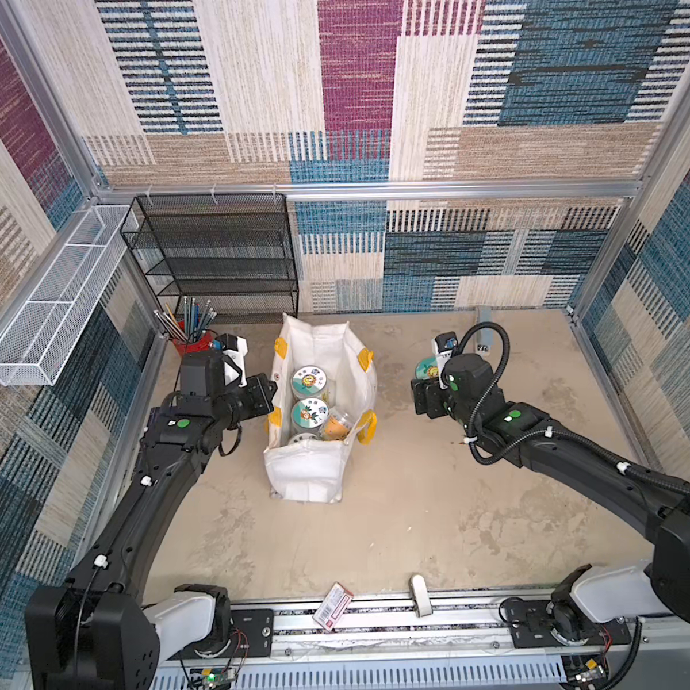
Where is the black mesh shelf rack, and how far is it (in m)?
(187, 245), 1.090 m
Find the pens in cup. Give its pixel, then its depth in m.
(195, 324), 1.066 m
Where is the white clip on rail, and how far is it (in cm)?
(421, 594), 76.1 cm
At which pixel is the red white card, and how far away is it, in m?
(332, 608), 0.768 m
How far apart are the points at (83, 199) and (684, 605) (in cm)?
119.0
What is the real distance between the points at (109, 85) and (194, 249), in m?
0.377
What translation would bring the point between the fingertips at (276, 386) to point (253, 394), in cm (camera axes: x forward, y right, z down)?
-10.1, -1.9, 0.6
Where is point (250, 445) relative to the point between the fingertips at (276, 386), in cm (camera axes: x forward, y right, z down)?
-9.0, -2.7, 9.2
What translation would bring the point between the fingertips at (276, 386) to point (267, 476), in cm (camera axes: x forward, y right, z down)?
-1.3, -1.5, 16.5
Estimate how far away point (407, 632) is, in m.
0.765
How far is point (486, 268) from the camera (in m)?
1.169
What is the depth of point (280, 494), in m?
0.888
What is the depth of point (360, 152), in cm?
91.1
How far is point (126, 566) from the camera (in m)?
0.425
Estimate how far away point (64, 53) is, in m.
0.760
